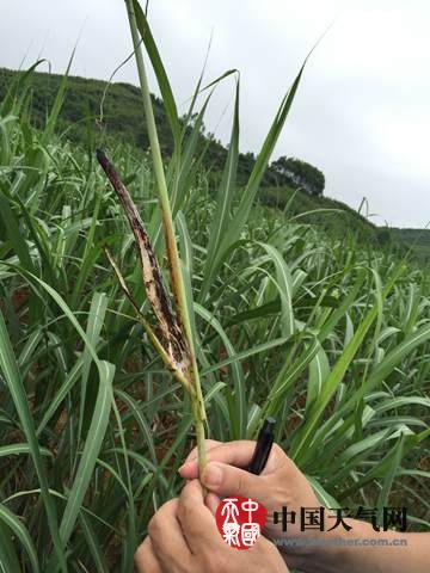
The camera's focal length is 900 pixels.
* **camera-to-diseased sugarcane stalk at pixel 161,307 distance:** 72.0 cm
